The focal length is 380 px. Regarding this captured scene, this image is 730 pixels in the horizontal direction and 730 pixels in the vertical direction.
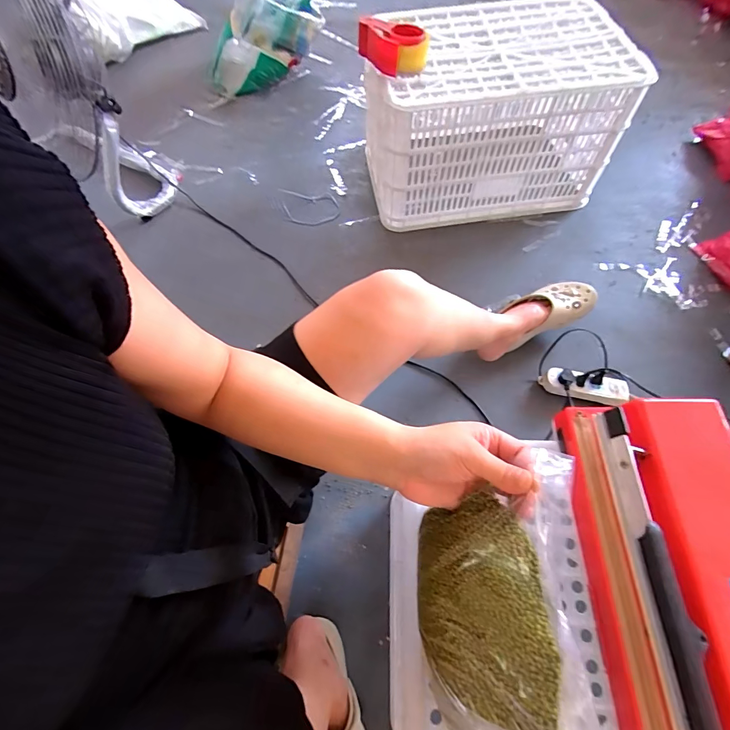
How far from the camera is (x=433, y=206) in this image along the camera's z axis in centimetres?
107.1

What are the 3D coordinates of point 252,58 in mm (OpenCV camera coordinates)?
(-385, -1051, 1371)

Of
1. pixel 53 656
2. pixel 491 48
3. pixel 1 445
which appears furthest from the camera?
pixel 491 48

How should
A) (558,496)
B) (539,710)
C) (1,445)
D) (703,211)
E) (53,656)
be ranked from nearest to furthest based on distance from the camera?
(1,445), (53,656), (539,710), (558,496), (703,211)

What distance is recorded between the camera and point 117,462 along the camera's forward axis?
22.2 cm

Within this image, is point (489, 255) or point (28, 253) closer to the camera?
point (28, 253)

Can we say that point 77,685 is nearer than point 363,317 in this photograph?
Yes

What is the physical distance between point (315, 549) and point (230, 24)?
1.651m

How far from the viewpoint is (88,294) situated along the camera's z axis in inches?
8.08

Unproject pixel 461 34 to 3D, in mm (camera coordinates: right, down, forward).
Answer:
(241, -816, 984)

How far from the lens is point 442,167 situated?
0.982 meters

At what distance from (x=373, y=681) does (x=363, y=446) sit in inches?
21.52

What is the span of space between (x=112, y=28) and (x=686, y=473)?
7.049 ft

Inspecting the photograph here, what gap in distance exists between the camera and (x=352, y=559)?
0.694m

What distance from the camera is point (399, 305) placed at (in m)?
0.468

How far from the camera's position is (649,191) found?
1120 mm

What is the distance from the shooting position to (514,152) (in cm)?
95.1

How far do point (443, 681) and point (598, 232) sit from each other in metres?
1.153

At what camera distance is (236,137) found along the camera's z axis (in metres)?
1.346

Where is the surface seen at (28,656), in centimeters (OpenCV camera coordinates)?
(-19.4, 16.9, 21.2)

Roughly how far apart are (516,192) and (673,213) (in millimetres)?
455

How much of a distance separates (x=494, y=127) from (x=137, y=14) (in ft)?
5.674

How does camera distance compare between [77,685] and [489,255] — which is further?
[489,255]
